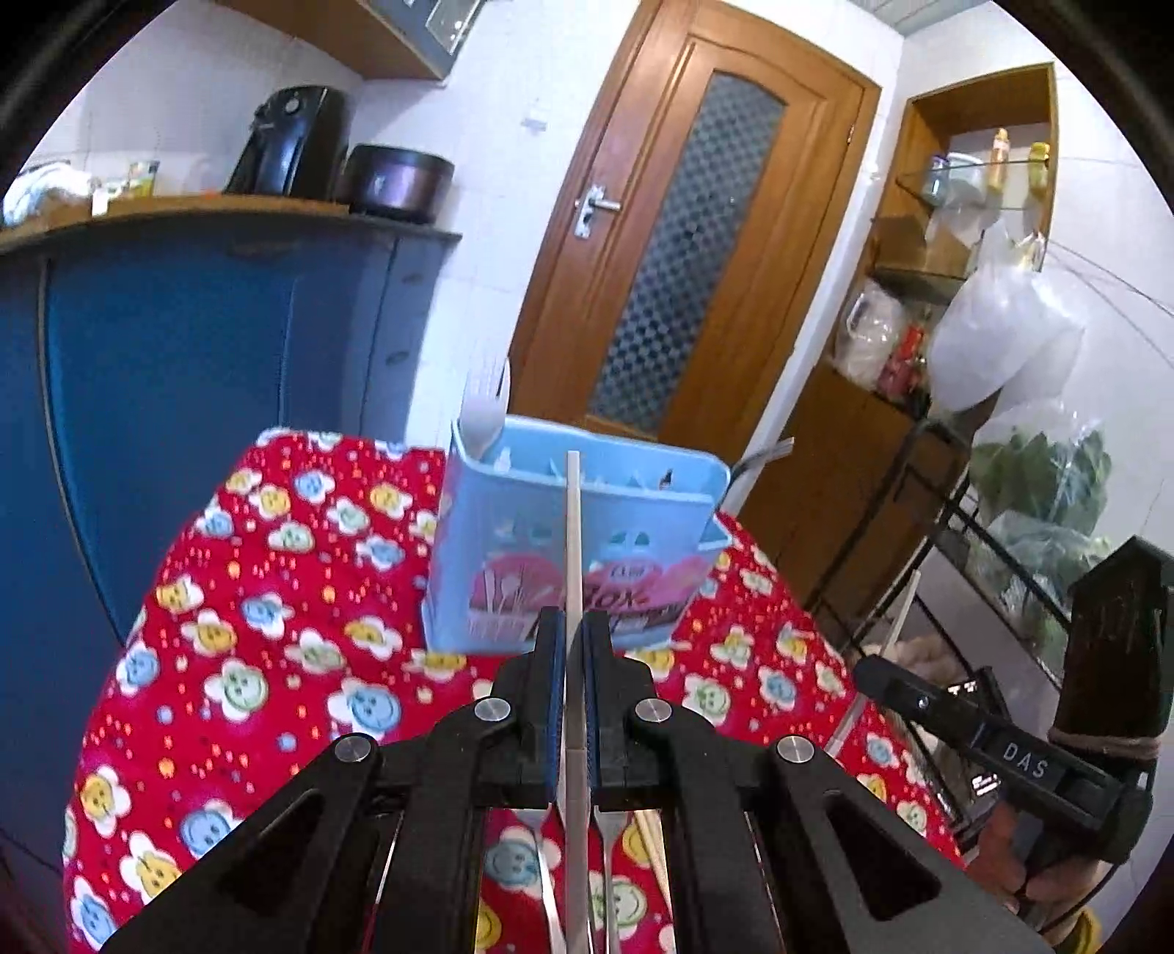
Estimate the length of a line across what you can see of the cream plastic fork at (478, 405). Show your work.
True size: about 2.5 cm
Edge pixels: (462, 402), (506, 412)
Apparent size = sqrt((506 - 462)^2 + (412 - 402)^2) = 45 px
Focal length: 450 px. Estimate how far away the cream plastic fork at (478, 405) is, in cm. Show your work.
Distance from the camera = focal length * true size / apparent size = 450 * 2.5 / 45 = 25.0 cm
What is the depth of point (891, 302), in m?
0.969
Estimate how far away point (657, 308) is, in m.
1.315
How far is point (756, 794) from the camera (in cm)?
6.3
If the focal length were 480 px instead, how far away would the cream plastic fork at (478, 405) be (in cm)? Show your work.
Distance from the camera = focal length * true size / apparent size = 480 * 2.5 / 45 = 26.7 cm
